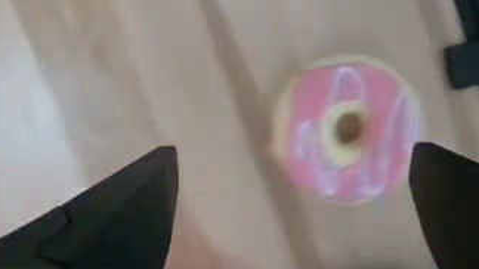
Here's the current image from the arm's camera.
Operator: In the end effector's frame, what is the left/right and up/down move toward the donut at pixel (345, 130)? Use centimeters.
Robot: right: 3.6 cm, down: 5.7 cm
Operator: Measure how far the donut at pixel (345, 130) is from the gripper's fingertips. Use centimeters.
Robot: 15.0 cm
